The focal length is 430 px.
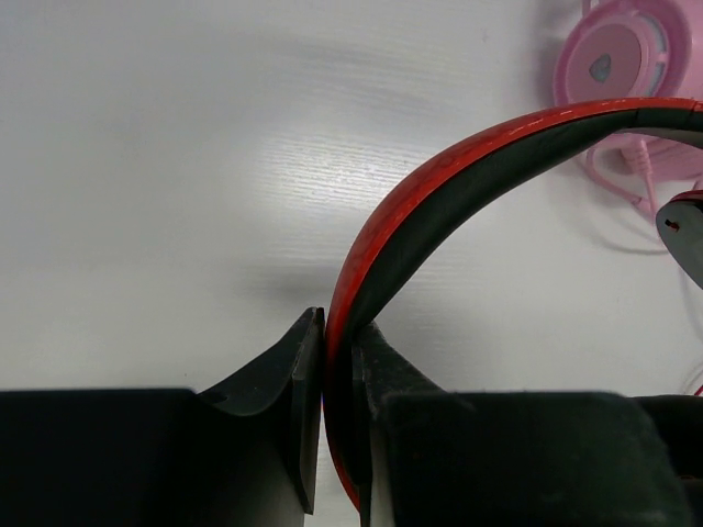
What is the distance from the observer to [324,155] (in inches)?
11.35

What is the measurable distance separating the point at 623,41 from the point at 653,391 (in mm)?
281

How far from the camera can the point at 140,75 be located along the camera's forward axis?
10.12 inches

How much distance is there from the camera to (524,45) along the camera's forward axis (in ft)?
1.10

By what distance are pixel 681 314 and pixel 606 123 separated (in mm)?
361

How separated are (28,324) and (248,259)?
5.01 inches

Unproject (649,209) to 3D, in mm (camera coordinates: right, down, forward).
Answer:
(249, -51, 359)

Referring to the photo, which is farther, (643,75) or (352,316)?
(643,75)

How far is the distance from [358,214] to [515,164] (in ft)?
0.63

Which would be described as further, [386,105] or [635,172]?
[635,172]

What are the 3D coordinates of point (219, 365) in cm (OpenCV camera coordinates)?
(-8.5, 6.0, 26.8)

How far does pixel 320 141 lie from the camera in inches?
11.33

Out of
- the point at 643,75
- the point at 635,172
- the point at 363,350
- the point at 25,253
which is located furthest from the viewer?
the point at 635,172

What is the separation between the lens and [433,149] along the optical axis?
31.1cm

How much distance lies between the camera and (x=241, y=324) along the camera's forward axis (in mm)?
272

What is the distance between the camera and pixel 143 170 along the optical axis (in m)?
0.26

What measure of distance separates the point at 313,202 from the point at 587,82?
0.691ft

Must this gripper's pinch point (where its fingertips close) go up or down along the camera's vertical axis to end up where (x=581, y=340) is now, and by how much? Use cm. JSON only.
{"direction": "down", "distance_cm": 4.1}

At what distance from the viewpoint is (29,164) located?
24.0 centimetres

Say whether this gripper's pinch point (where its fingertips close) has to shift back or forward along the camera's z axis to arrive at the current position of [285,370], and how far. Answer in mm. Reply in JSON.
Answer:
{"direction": "back", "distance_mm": 61}

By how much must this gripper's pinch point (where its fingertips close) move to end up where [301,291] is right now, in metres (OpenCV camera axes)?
(-0.029, -0.002, 0.133)

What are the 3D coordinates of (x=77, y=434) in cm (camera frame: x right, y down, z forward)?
(-2.1, 1.2, 3.1)

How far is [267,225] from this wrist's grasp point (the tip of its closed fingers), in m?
0.14

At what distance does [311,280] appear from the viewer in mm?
285

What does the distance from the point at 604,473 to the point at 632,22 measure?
33.3 centimetres

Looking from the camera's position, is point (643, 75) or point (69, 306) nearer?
point (69, 306)

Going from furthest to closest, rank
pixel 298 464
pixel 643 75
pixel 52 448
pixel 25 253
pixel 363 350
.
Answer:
pixel 643 75 → pixel 25 253 → pixel 363 350 → pixel 298 464 → pixel 52 448
